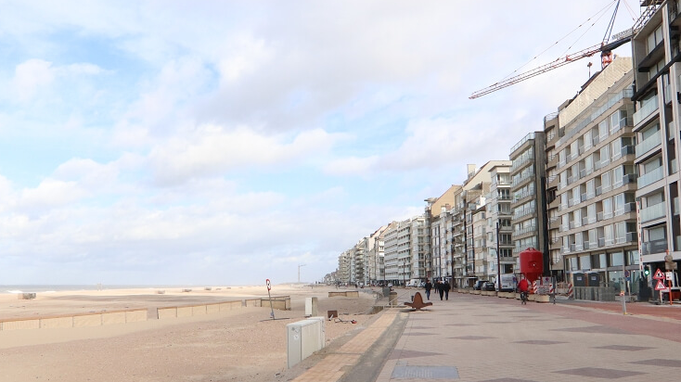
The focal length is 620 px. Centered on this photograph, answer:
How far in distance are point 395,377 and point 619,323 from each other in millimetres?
14577

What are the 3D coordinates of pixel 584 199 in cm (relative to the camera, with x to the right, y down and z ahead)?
(2580, 99, 6798)

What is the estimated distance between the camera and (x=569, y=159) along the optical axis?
72.6 m

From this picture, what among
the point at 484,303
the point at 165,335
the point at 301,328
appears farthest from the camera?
the point at 484,303

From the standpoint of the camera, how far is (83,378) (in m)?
11.4

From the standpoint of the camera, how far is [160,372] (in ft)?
39.4

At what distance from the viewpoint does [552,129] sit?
80.7 m

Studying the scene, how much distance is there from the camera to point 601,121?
63184 mm

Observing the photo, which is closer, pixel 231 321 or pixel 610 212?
pixel 231 321

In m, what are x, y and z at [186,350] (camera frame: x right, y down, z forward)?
(-4.10, 4.24, 15.92)

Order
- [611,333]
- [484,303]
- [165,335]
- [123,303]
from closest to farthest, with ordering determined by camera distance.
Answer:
[611,333] < [165,335] < [484,303] < [123,303]

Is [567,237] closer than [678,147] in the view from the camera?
No

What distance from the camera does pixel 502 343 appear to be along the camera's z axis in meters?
14.1

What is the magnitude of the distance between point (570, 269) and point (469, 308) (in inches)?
1761

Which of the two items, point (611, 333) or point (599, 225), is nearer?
point (611, 333)

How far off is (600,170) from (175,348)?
183ft

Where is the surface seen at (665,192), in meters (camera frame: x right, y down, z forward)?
(23.48, 0.14, 46.80)

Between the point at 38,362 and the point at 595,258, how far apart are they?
61942mm

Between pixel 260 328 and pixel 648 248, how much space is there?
3901 centimetres

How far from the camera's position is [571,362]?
10694 millimetres

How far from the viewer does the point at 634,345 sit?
533 inches

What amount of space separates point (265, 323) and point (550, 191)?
62662mm

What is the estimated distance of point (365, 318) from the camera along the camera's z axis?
25845 mm
